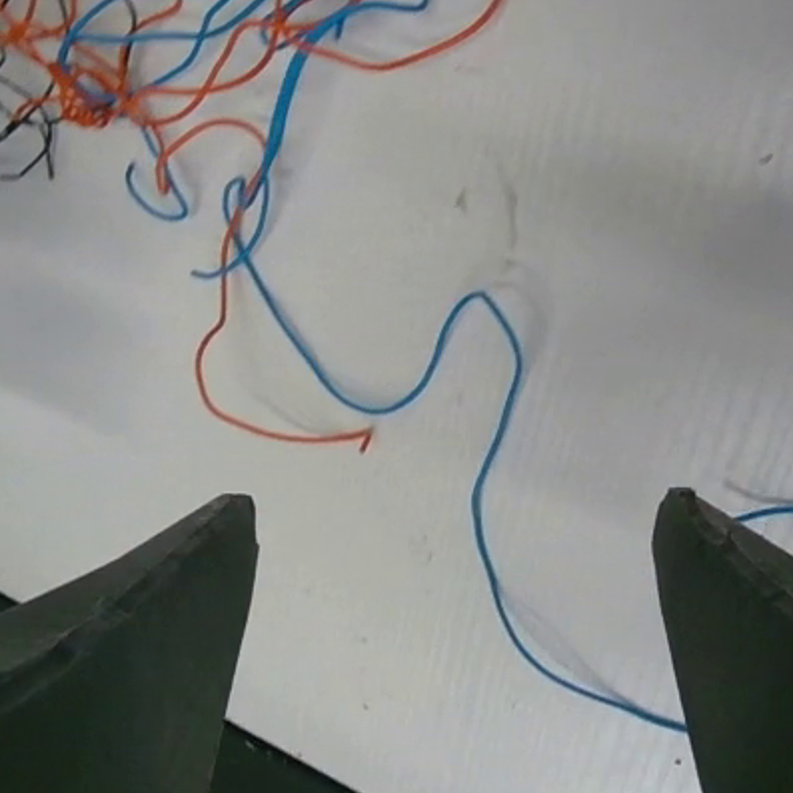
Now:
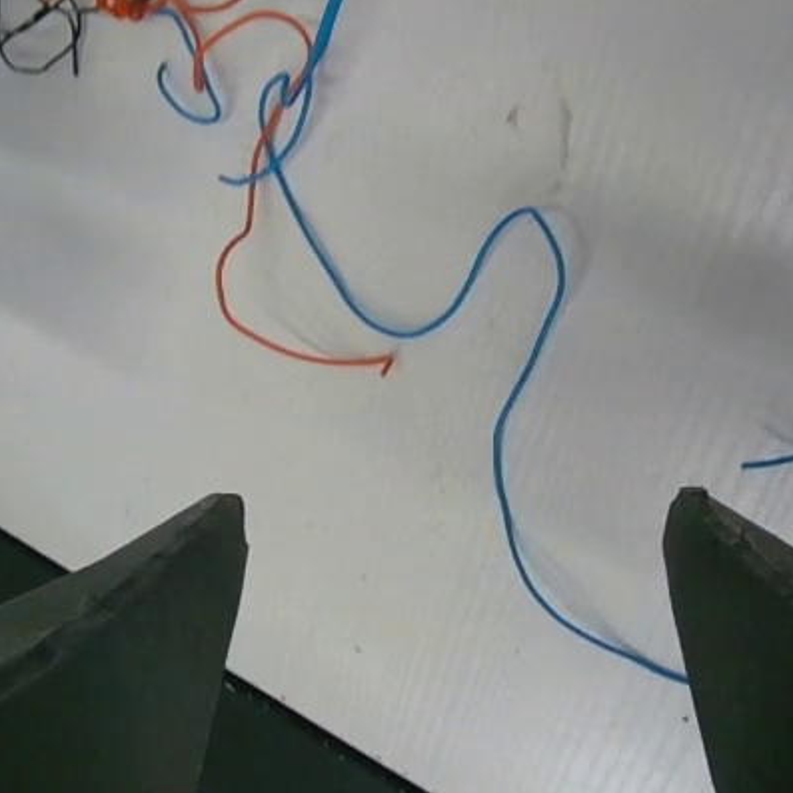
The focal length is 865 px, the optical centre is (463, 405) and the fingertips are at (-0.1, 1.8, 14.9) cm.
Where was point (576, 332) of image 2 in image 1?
[538, 405]
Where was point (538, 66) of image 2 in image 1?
[480, 152]
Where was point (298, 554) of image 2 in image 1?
[300, 619]
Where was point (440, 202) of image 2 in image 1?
[400, 285]
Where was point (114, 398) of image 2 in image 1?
[112, 479]
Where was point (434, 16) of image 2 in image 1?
[376, 112]
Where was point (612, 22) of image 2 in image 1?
[545, 109]
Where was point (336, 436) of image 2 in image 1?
[324, 509]
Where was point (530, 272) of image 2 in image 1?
[489, 350]
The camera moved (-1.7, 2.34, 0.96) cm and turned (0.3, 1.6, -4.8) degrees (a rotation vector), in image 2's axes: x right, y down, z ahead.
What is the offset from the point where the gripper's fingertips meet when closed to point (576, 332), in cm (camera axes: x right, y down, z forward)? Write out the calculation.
Same point in image 1: (538, 405)
Lens distortion: small
Without the rotation = (538, 405) rotated by (-0.3, -1.6, 4.8) degrees = (513, 415)
Parallax in y = 415 - 332 = 83 px
Pixels from centre = 415 - 405 = 10 px
Depth = (focal length * move down - pixels from centre * move ahead) / parallax = (865 * 2.34 - 10 * 0.96) / 83 = (2024.1 - 9.6) / 83 = 2014.5 / 83 = 24.3 cm
Right of the camera = (x - centre x) * depth / focal length = (576 - 463) * 24.3 / 865 = 3.2 cm
Down from the camera = (y - centre y) * depth / focal length = (332 - 405) * 24.3 / 865 = -2.1 cm
Offset = (right, down, depth) - fingertips = (3.2, -2.1, 24.3) - (-0.1, 1.8, 14.9) = (3.3, -3.9, 9.4) cm
Between the fingers? no
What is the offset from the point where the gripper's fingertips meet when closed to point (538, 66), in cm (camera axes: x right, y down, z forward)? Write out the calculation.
Same point in image 1: (480, 152)
Lens distortion: small
Without the rotation = (480, 152) rotated by (-0.3, -1.6, 4.8) degrees = (477, 158)
Parallax in y = 158 - 66 = 92 px
Pixels from centre = 158 - 405 = -247 px
Depth = (focal length * move down - pixels from centre * move ahead) / parallax = (865 * 2.34 - (-247) * 0.96) / 92 = (2024.1 - (-237.12)) / 92 = 2261.22 / 92 = 24.6 cm
Right of the camera = (x - centre x) * depth / focal length = (538 - 463) * 24.6 / 865 = 2.1 cm
Down from the camera = (y - centre y) * depth / focal length = (66 - 405) * 24.6 / 865 = -9.6 cm
Offset = (right, down, depth) - fingertips = (2.1, -9.6, 24.6) - (-0.1, 1.8, 14.9) = (2.2, -11.4, 9.7) cm
Between the fingers? no
